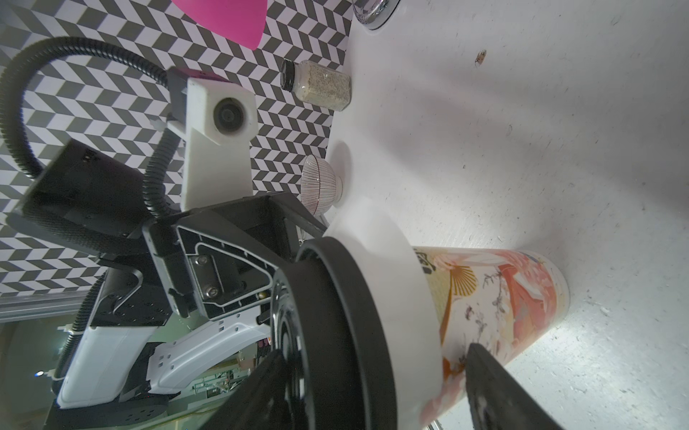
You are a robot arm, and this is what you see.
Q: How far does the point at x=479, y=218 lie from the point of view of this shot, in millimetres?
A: 227
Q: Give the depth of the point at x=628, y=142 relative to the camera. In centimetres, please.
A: 14.7
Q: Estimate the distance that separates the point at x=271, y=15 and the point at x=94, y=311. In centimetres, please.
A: 45.0
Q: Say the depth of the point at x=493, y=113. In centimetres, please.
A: 21.8
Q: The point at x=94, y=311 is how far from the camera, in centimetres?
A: 23.4
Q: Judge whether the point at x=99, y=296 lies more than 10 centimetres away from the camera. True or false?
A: True.
